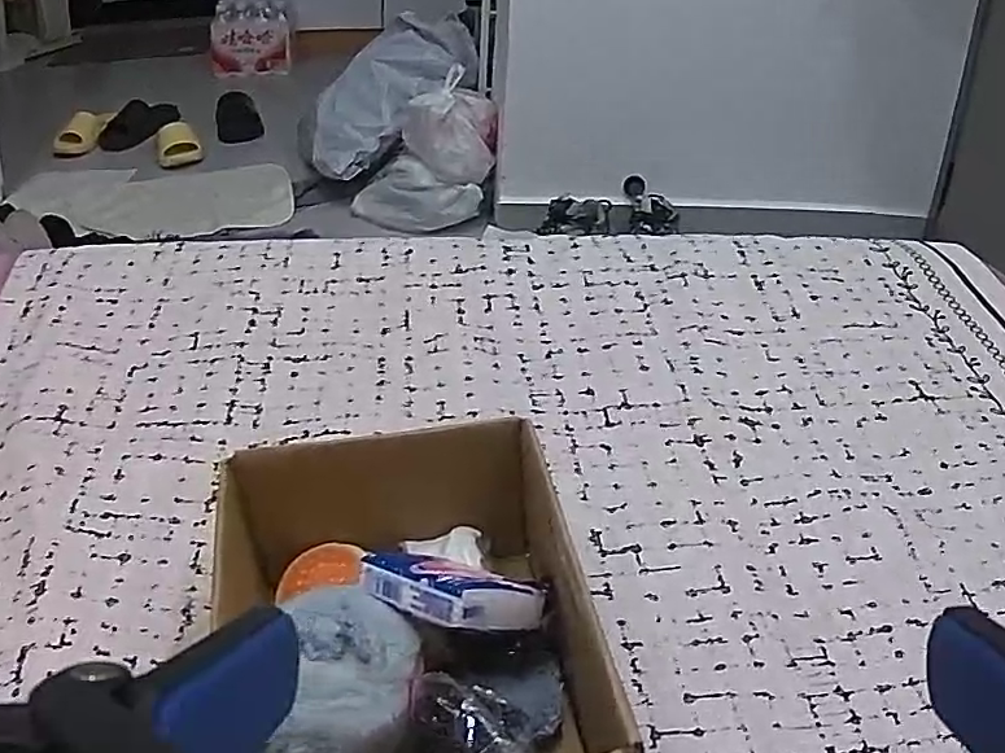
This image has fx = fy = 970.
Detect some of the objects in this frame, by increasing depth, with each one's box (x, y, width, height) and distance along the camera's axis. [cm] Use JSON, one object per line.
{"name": "orange round object", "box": [276, 542, 88, 63], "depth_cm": 45.7}
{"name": "white plastic bag", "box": [401, 66, 96, 119], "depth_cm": 175.9}
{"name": "white plastic bag", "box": [351, 153, 133, 80], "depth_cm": 180.1}
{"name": "white plastic bag", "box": [311, 13, 168, 167], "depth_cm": 184.7}
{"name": "yellow slipper", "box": [156, 121, 49, 49], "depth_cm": 199.6}
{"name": "yellow slipper", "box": [53, 110, 61, 47], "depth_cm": 202.2}

